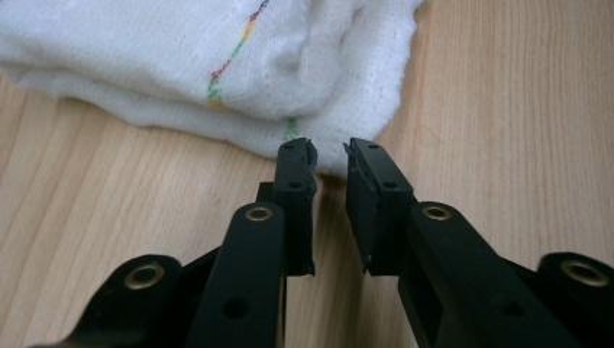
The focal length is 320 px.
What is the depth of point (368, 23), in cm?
13.1
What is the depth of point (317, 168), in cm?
10.6
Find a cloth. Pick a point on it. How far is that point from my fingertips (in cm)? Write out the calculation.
Where the fingertips would meet: at (335, 179), depth ≈ 11.2 cm
Cloth: at (252, 73), depth ≈ 10.1 cm
Forward = object depth - fingertip depth = 10.1 - 11.2 = -1.1 cm
Right of the fingertips ≈ -2.7 cm
Down from the fingertips ≈ -3.5 cm
Straight-line distance = √(forward² + right² + down²) = √((-1.1)² + (-2.7)² + (-3.5)²) = 4.6 cm
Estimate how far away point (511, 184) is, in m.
0.112
